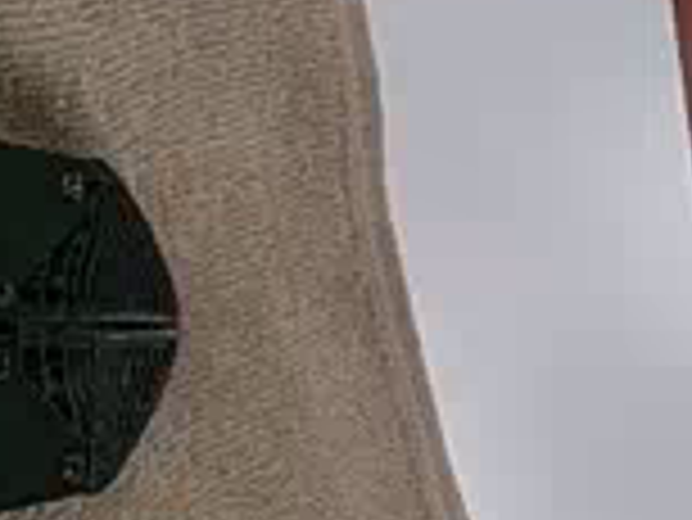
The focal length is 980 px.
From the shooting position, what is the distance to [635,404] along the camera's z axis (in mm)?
371

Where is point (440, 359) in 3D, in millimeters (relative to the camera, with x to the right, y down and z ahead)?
(29, 30, 296)

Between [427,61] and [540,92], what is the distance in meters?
0.06

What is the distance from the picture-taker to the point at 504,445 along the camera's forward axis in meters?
0.32

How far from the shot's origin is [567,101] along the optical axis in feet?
1.11

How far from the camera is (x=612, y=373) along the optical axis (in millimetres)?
361

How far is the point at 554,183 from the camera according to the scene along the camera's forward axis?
0.34 m

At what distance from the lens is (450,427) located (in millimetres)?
299

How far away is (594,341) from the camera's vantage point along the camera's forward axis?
0.35 m

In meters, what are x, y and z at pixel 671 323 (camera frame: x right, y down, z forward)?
(0.135, 0.026, 0.392)

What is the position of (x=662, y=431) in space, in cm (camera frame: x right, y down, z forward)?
(13.0, 7.1, 38.6)

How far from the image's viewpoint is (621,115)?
36.2 cm

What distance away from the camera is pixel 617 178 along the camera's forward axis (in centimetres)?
36.2
